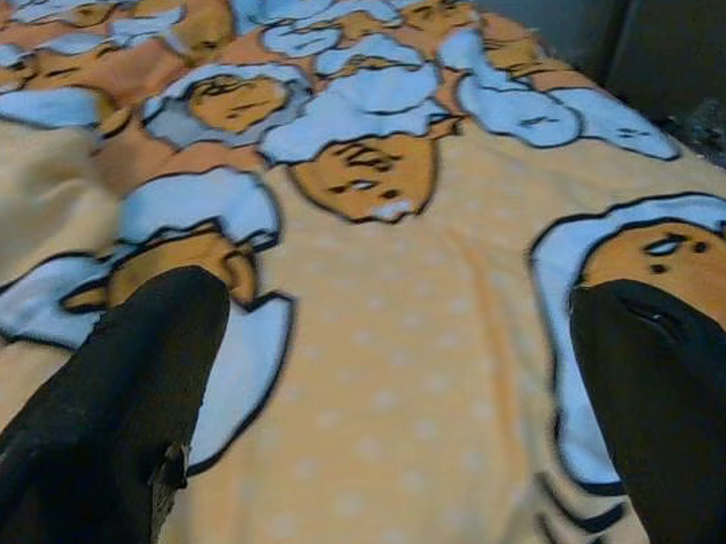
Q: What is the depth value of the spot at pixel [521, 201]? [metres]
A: 0.391 metres
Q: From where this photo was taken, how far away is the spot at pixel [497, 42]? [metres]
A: 0.657 metres
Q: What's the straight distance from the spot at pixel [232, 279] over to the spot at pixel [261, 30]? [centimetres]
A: 49.8 centimetres
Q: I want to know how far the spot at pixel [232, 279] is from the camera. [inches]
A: 13.4 inches
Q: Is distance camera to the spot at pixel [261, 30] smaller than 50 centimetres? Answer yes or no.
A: no
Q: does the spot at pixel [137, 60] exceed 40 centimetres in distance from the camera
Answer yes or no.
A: yes
